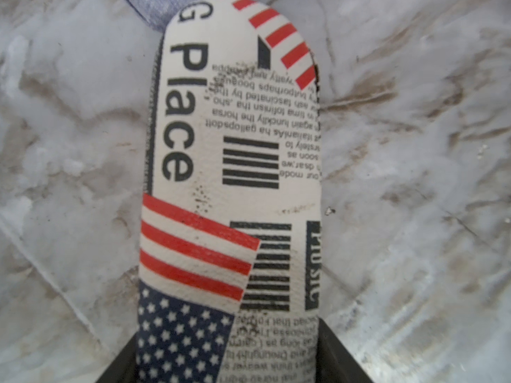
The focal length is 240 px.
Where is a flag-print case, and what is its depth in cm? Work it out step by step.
Position in the image: (231, 199)
Endpoints: (143, 197), (320, 201)
Span in pixels = sqrt((320 - 143)^2 + (201 - 197)^2) = 177 px
True span ≈ 5.5 cm
Depth = focal length * true span / span in pixels = 240 * 5.5 / 177 = 7.5 cm
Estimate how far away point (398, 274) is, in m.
0.098
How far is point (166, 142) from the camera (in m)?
0.072
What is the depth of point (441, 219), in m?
0.097
